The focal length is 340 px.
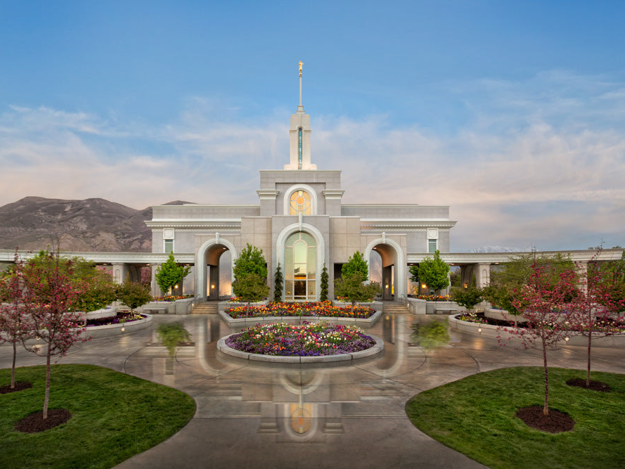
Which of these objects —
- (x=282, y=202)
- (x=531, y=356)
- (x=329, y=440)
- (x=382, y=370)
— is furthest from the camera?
(x=282, y=202)

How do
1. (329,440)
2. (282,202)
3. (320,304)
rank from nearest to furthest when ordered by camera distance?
(329,440) → (320,304) → (282,202)

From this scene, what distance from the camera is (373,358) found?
41.6 feet

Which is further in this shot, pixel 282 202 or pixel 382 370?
pixel 282 202

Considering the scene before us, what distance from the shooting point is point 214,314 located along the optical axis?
26.9m

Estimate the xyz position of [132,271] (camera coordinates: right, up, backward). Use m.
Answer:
(-24.11, -5.01, -44.66)

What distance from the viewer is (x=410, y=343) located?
15838mm

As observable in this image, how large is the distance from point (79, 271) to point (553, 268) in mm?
27974

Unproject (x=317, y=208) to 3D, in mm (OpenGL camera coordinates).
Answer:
(565, 3213, -42224)

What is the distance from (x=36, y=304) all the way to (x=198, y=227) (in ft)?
134

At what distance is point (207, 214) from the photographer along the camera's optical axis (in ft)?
160

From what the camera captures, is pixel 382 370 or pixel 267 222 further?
pixel 267 222

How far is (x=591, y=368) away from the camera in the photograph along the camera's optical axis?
38.6 ft

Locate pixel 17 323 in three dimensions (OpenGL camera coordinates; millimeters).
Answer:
(-7622, -2295, -8546)

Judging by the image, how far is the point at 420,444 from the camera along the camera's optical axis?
6284 millimetres

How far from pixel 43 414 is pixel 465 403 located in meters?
9.46

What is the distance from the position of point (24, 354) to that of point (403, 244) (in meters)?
30.1

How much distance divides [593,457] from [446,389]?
361cm

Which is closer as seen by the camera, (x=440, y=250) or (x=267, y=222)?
(x=267, y=222)

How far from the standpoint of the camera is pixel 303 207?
42.5 metres

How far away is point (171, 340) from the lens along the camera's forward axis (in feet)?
52.3

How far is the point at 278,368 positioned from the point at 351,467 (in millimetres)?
6186

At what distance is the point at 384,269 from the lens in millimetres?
43219
